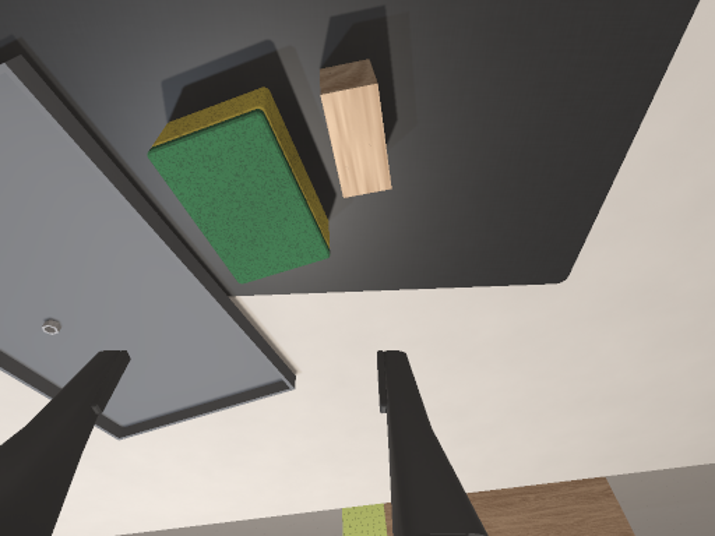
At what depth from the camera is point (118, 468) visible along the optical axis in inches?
18.45

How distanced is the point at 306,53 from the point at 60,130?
0.416 ft

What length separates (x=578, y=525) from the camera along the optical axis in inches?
45.55

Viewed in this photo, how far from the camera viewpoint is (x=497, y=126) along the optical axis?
237 mm

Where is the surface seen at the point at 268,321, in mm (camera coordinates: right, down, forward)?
(-70, 42, 330)

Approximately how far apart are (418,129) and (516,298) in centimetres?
17.0

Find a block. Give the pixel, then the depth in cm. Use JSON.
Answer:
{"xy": [355, 127], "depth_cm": 19.3}

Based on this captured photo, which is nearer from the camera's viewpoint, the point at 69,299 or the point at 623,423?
the point at 69,299

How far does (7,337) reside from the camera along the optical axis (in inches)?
12.33

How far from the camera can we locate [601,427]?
49.5cm

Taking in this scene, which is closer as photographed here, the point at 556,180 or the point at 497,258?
the point at 556,180

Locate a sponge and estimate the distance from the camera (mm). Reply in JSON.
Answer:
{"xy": [245, 186], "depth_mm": 209}

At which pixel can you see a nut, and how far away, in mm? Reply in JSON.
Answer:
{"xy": [50, 327], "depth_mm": 309}

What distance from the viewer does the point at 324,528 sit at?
2.402 meters

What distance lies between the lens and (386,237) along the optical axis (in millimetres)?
283

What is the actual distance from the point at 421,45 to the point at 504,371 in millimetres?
307

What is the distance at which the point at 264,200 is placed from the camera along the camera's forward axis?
215 millimetres

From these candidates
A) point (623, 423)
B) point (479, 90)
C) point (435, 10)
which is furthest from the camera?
point (623, 423)

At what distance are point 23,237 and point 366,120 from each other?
22.6 centimetres

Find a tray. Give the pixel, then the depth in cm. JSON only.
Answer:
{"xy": [109, 279], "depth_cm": 28.5}

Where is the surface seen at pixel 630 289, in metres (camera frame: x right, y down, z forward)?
(0.221, 0.018, 0.338)
